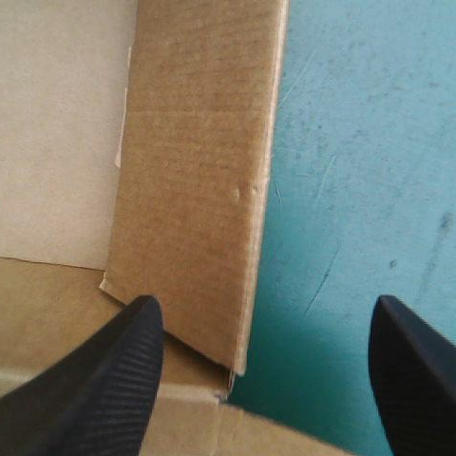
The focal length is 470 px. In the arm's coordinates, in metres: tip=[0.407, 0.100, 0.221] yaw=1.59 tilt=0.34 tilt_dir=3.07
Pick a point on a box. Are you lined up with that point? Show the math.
Box: at (56, 223)
Spot straight below the gripper: (260, 306)
Gap right in the image ≈ -0.107 m
Gap up in the image ≈ 0.017 m
Image right, in the arm's axes = (cos(yaw), sin(yaw)) = (cos(1.59), sin(1.59)) = (-0.019, 1.000)
Image up, in the arm's axes = (-sin(yaw), cos(yaw)) = (-1.000, -0.019)
Move = gap right × image right + gap up × image up = -0.107 × (-0.019, 1.000) + 0.017 × (-1.000, -0.019) = (-0.015, -0.107) m
Target = tip + move = (0.407, 0.100) + (-0.015, -0.107) = (0.392, -0.007) m
Distance to move = √((-0.015)² + (-0.107)²) = 0.108 m
Lined up (within 0.02 m)? 0.108 ≥ 0.02, so no
